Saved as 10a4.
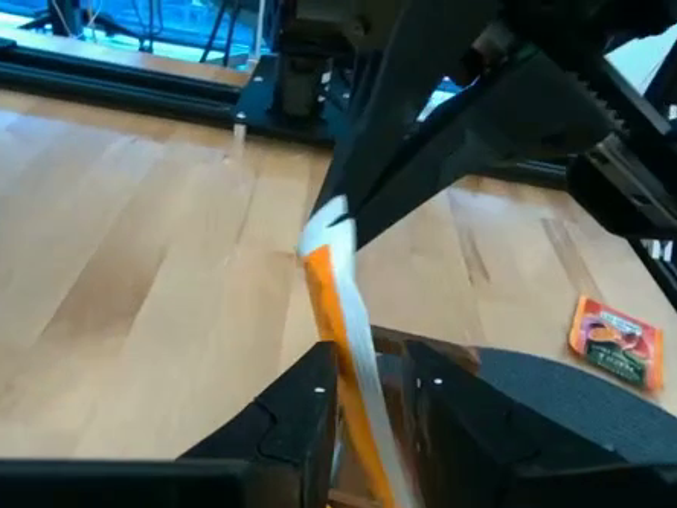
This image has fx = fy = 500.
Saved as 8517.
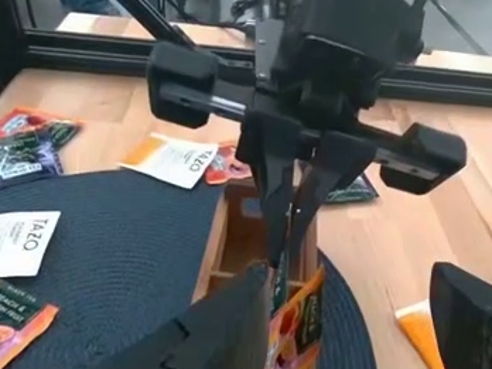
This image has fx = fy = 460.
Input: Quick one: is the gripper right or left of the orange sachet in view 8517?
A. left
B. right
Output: A
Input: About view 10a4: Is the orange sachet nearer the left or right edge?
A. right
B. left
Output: A
